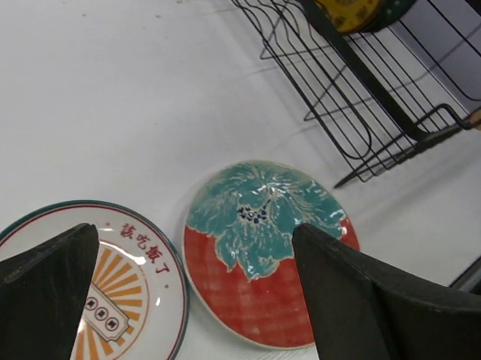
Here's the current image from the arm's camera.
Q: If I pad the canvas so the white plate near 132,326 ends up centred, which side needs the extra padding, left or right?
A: left
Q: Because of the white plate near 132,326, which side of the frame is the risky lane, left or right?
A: left
